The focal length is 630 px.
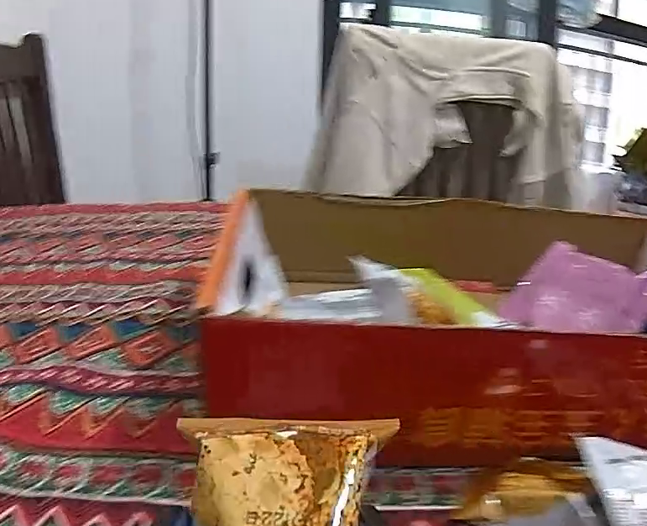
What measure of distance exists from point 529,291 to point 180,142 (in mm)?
1683

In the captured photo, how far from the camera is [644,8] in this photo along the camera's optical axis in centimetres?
346.3

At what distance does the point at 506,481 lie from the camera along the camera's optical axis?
23.7 centimetres

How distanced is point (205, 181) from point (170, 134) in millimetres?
228

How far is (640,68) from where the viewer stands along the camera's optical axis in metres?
3.72

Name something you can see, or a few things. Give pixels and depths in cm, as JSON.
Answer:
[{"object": "gold snack packet", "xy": [279, 520], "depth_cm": 13.2}, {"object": "red cardboard box", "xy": [511, 397], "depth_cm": 24.8}]

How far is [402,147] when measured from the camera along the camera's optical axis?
1214 millimetres

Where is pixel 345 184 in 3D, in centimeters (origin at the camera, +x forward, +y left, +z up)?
(123.0, -4.3, 15.5)

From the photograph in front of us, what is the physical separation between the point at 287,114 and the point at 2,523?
5.858 ft

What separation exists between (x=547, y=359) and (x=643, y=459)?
58mm

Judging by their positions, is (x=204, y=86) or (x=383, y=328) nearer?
(x=383, y=328)

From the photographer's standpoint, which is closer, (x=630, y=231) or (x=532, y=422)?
(x=532, y=422)

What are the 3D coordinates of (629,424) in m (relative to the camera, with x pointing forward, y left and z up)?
(0.258, -0.142, -0.068)

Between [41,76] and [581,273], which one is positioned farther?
[41,76]

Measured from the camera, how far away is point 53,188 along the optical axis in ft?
3.62

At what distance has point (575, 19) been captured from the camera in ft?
7.81

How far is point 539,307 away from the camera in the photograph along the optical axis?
0.34 metres

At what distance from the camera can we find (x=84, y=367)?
330 millimetres
